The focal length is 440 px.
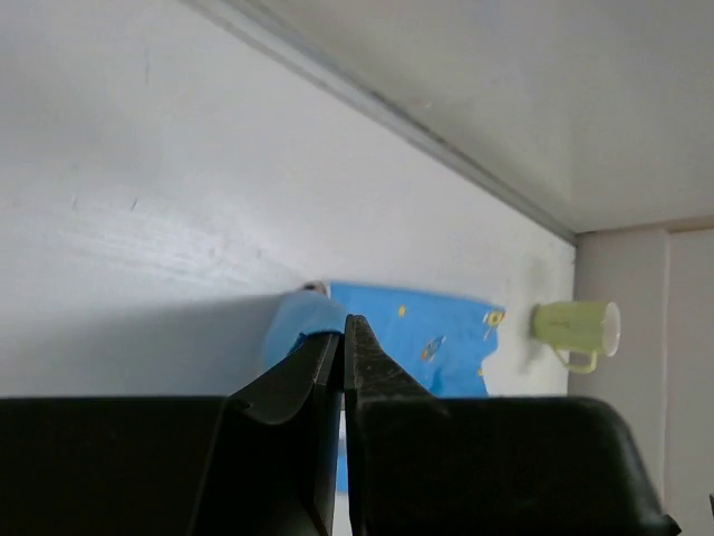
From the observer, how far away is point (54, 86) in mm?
264

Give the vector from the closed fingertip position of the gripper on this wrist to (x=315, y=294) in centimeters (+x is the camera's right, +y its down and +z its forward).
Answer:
(-3.4, 0.1, 24.2)

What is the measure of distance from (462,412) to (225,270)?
1.070 ft

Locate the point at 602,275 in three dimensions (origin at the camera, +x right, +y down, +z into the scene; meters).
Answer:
(0.491, 0.002, 0.876)

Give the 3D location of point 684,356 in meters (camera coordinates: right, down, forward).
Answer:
(0.570, 0.145, 0.759)

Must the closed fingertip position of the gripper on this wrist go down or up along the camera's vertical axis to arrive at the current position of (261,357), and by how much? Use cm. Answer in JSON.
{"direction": "down", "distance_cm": 5.2}

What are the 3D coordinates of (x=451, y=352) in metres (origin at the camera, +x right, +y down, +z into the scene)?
(0.115, 0.098, 0.549)

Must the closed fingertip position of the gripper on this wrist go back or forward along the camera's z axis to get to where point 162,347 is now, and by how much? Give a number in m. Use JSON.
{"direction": "forward", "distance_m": 0.155}

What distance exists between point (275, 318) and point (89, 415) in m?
0.337

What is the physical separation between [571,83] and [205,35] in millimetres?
343

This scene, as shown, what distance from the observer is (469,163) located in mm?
601

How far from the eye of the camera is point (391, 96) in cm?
48.3

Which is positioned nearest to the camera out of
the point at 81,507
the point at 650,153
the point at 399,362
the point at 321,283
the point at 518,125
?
the point at 81,507

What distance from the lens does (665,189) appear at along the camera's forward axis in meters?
0.650

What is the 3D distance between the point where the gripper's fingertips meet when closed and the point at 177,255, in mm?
209

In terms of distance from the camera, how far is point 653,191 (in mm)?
662

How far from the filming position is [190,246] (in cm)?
32.0

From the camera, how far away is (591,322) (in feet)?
2.110

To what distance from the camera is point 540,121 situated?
0.503 metres

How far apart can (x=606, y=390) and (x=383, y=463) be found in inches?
37.45

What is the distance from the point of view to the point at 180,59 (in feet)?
1.047

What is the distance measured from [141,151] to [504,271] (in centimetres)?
51.8

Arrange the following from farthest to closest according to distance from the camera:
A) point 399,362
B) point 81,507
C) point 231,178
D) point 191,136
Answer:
point 399,362 > point 231,178 > point 191,136 > point 81,507

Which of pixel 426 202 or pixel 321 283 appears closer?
pixel 321 283

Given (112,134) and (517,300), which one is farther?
(517,300)

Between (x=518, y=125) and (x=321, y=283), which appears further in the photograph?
(x=518, y=125)

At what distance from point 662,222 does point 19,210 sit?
0.925m
